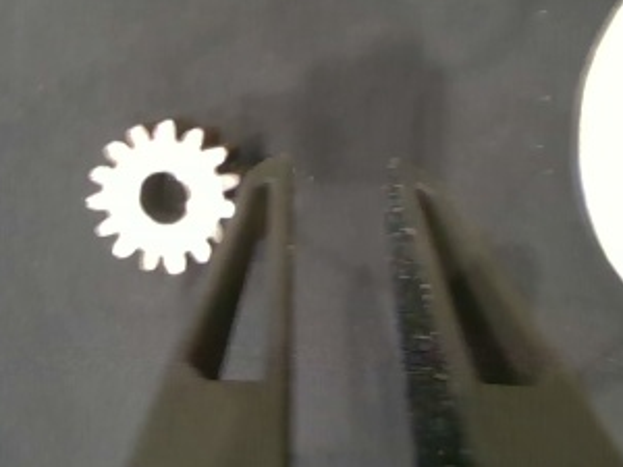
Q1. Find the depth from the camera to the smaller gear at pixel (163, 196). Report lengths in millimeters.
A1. 204 millimeters

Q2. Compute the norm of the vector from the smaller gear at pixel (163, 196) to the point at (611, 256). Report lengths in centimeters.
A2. 13.9 centimeters

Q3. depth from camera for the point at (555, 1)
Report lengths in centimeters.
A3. 19.9 centimeters

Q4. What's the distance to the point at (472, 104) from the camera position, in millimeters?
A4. 206 millimeters

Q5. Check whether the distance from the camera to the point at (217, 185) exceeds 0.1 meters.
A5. yes

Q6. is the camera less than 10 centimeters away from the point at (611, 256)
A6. no

